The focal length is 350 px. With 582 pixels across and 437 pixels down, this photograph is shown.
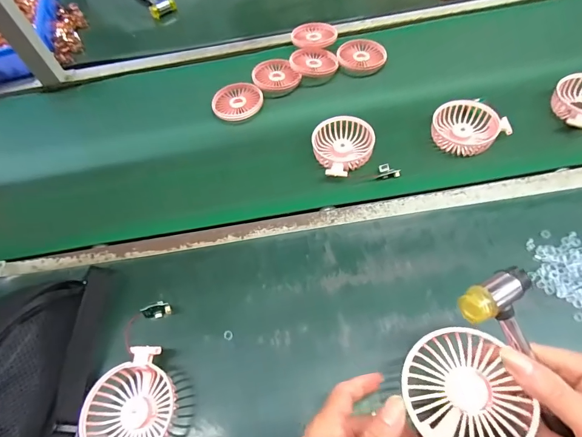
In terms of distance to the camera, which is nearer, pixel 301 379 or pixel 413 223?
pixel 301 379

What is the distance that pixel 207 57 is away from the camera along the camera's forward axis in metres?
0.694

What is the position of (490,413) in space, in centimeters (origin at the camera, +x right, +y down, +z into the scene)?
(15.1, 14.7, 26.9)

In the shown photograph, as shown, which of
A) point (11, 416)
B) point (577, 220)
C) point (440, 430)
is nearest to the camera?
point (440, 430)

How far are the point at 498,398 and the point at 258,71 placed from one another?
578mm

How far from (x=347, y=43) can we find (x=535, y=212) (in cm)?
42.9

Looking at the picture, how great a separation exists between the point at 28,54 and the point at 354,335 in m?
0.743

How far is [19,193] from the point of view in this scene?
558 mm

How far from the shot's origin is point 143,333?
1.321 ft

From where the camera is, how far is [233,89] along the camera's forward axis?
2.043ft

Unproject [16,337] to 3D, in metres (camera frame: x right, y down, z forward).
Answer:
(-0.277, 0.120, 0.357)

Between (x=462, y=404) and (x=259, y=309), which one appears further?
(x=259, y=309)

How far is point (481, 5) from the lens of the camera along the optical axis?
2.195 ft

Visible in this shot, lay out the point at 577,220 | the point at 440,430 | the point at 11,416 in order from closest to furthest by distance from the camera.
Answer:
the point at 440,430 < the point at 11,416 < the point at 577,220

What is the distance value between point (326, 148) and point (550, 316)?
33.6 centimetres

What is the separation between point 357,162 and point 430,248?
0.156 metres

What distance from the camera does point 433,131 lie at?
0.523m

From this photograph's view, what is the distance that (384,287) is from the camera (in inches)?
16.02

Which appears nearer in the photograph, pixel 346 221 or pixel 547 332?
pixel 547 332

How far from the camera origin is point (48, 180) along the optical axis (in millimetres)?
568

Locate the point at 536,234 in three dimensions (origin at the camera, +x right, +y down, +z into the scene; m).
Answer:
(0.292, 0.019, 0.421)

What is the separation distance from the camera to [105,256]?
1.545 ft

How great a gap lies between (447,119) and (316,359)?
0.392 meters
